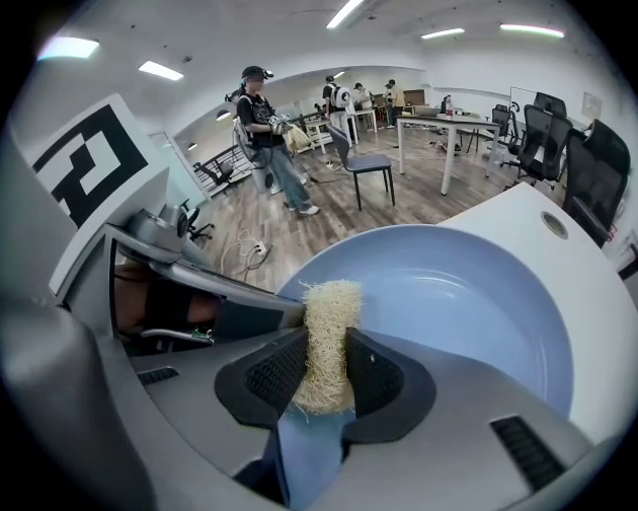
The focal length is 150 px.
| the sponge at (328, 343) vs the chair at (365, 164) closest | The sponge. |
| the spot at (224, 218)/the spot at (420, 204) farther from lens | The spot at (224, 218). |
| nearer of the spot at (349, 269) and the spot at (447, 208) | The spot at (349, 269). |
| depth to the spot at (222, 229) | 222.6 cm. |
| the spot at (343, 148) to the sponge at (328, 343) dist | 130.0 cm. |
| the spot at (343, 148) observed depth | 103.1 cm. |
